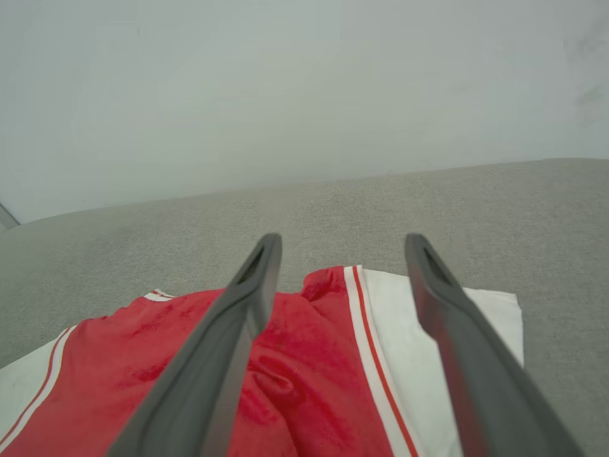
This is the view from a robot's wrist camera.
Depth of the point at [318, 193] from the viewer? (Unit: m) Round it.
0.43 m
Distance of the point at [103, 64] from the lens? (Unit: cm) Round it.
60 cm
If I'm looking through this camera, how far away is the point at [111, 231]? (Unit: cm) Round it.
48 cm
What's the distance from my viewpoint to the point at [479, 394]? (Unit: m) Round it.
0.06 m
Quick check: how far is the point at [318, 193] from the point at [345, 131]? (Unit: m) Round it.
0.22 m
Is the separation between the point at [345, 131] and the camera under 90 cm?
yes
